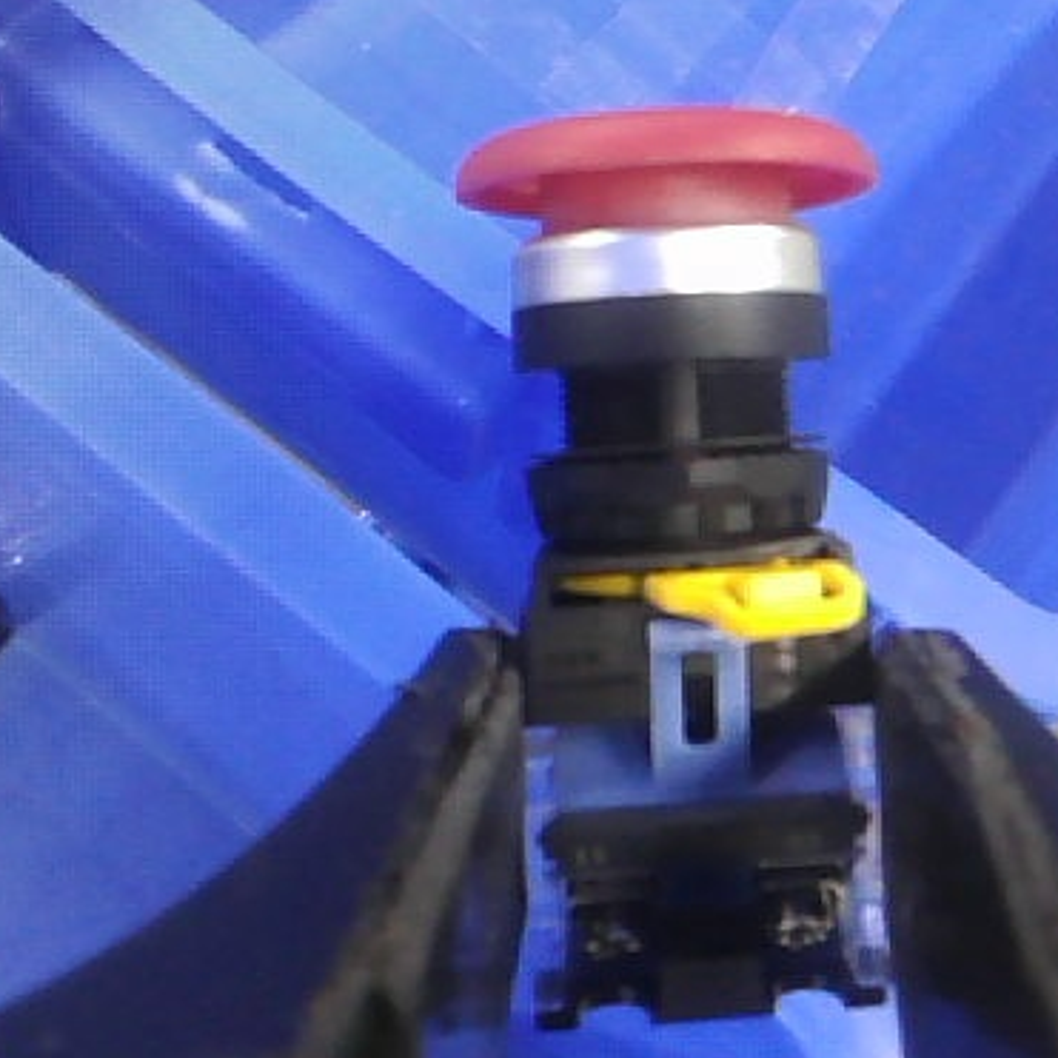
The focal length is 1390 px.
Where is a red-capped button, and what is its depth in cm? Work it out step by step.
Pixel: (705, 163)
Endpoints: (456, 178), (872, 156)
Size in the image = √((872 − 456)² + (178 − 156)²) = 417 px
True size ≈ 3.4 cm
Depth = focal length × true size ÷ size in the image = 1390 × 3.4 ÷ 417 = 11.3 cm
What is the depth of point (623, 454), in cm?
11.3
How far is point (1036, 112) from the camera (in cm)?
48.9
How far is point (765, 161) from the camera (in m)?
0.108
